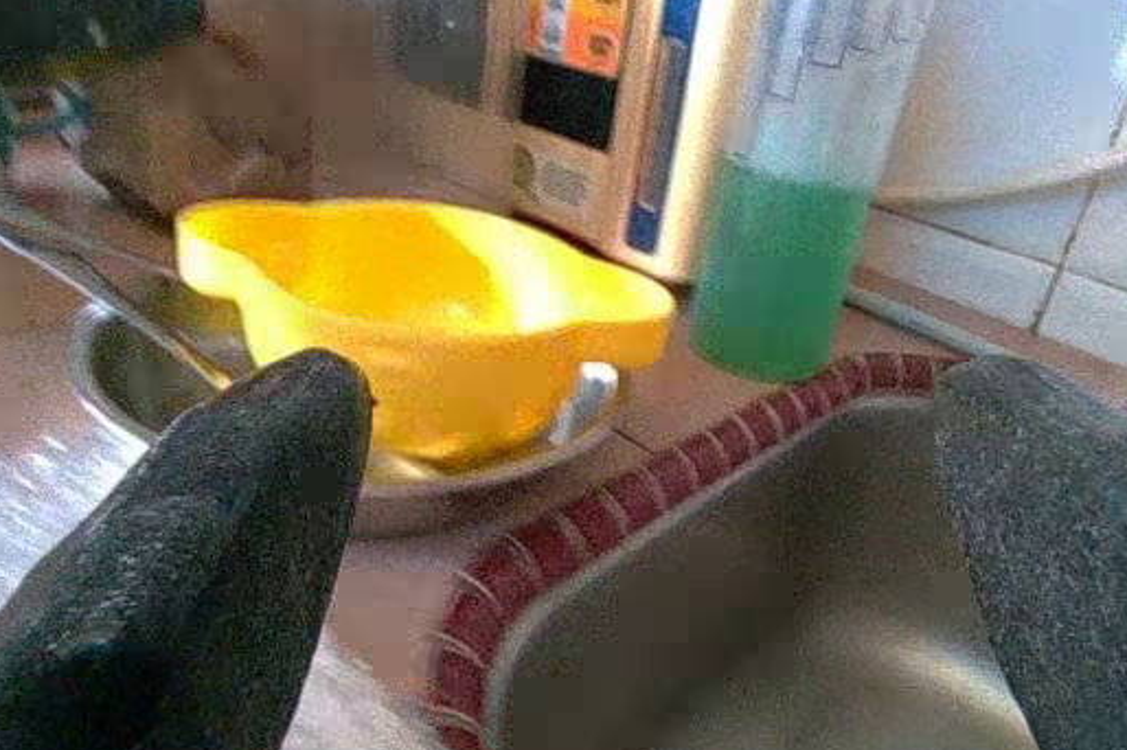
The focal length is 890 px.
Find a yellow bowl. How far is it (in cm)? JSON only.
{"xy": [468, 312], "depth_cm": 31.4}
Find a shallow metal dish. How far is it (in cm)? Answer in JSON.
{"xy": [137, 389], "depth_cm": 24.9}
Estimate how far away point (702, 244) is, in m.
0.367
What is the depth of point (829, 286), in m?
0.348
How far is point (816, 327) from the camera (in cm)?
35.6
